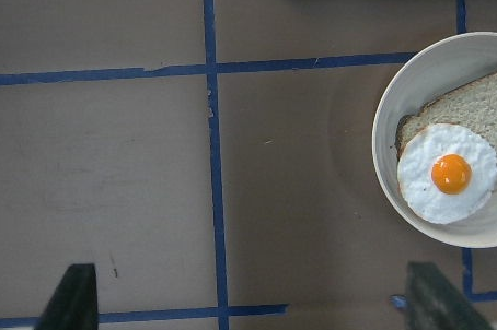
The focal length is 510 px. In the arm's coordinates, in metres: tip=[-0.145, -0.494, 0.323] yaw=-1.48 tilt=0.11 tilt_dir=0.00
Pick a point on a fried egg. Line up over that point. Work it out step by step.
Fried egg: at (447, 168)
Going straight down, the gripper lands at: (220, 152)
Gap right in the image ≈ 0.203 m
Gap up in the image ≈ -0.016 m
Image right, in the arm's axes = (cos(yaw), sin(yaw)) = (cos(-1.48), sin(-1.48)) = (0.091, -0.996)
Image up, in the arm's axes = (-sin(yaw), cos(yaw)) = (0.996, 0.091)
Move = gap right × image right + gap up × image up = 0.203 × (0.091, -0.996) + (-0.016) × (0.996, 0.091) = (0.003, -0.204) m
Goal = tip + move = (-0.145, -0.494) + (0.003, -0.204) = (-0.142, -0.698) m
Length of the move = √(0.003² + (-0.204)²) = 0.204 m
Already lined up (within 0.02 m)? 0.204 ≥ 0.02, so no
